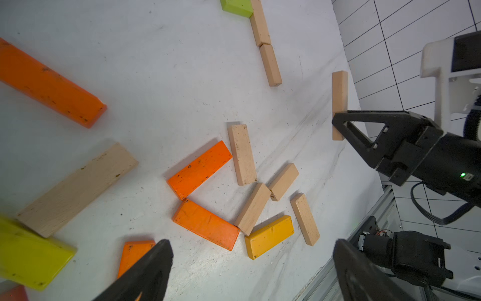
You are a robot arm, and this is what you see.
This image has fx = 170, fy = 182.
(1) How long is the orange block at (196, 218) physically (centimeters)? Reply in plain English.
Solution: The length of the orange block at (196, 218) is about 9.0cm.
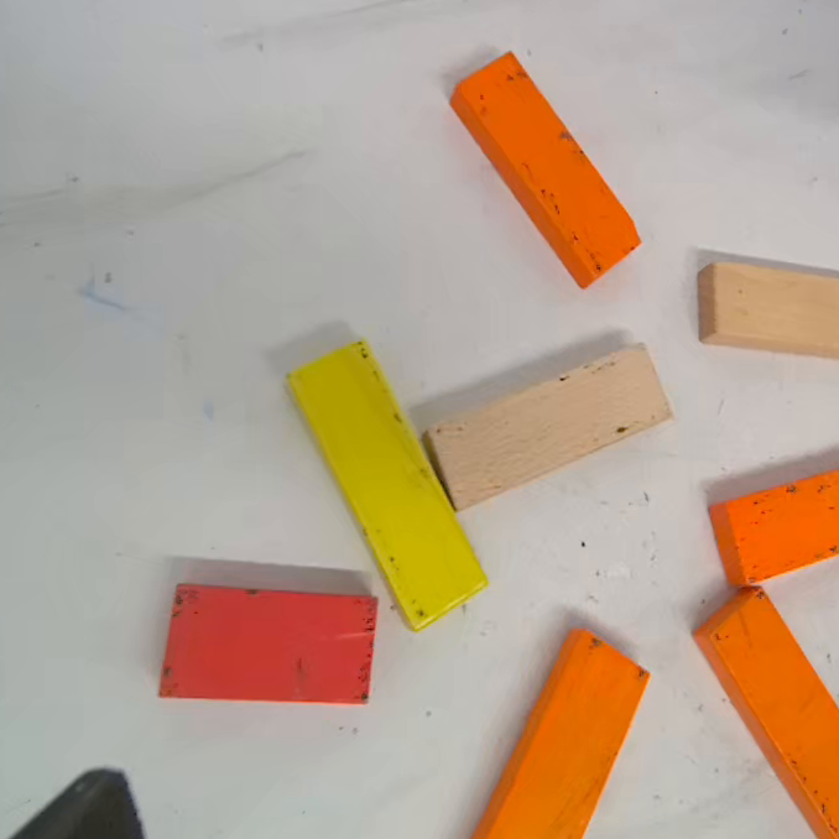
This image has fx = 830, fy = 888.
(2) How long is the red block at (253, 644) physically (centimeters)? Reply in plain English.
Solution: The length of the red block at (253, 644) is about 6.0cm.
